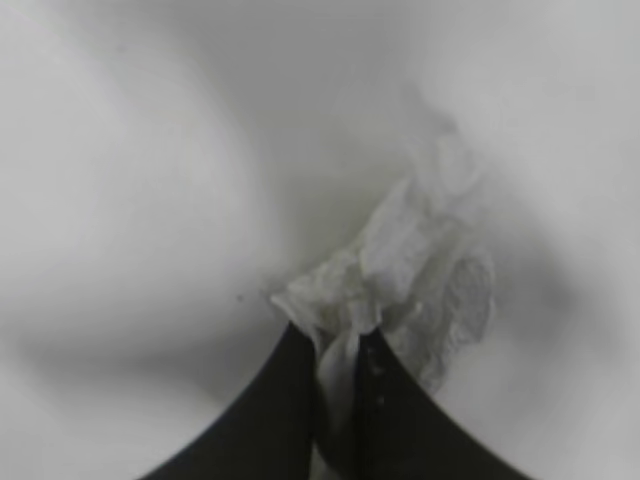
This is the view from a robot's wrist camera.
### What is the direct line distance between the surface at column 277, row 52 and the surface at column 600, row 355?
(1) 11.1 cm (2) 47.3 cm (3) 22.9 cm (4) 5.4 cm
(1) 11.1 cm

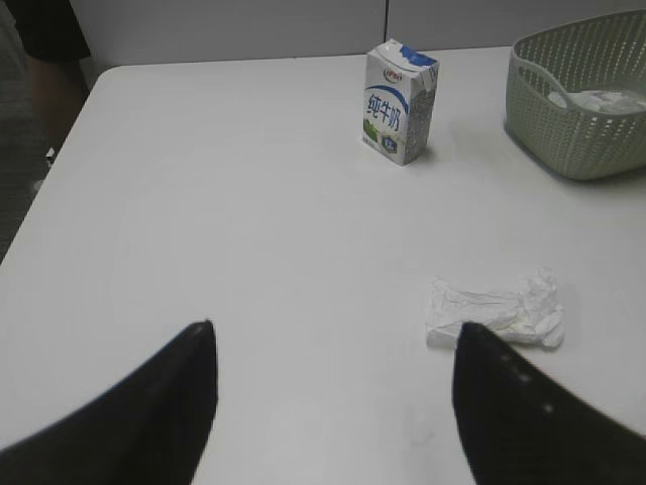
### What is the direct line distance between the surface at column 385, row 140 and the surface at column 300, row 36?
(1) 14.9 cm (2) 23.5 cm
(2) 23.5 cm

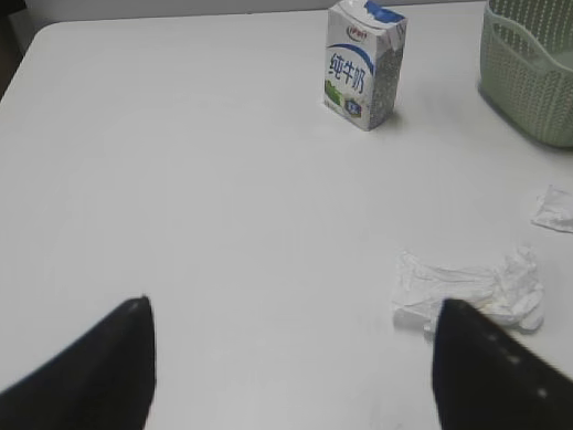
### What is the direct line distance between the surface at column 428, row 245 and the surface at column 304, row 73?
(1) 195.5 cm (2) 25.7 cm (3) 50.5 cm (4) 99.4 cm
(2) 25.7 cm

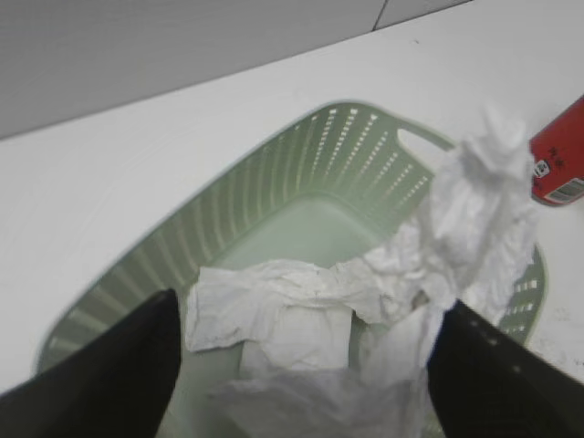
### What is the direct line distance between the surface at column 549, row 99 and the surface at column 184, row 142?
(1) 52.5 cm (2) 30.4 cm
(2) 30.4 cm

